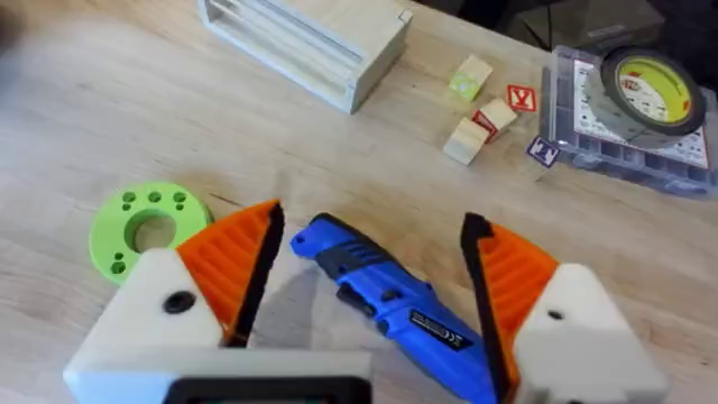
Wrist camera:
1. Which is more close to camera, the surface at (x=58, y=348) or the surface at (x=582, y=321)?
The surface at (x=582, y=321)
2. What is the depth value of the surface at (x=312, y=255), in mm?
Approx. 328 mm
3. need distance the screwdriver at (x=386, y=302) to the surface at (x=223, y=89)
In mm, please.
Approx. 261 mm
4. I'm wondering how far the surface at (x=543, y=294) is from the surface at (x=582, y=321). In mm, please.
Approx. 17 mm
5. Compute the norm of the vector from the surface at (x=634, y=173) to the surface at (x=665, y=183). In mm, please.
Approx. 36 mm
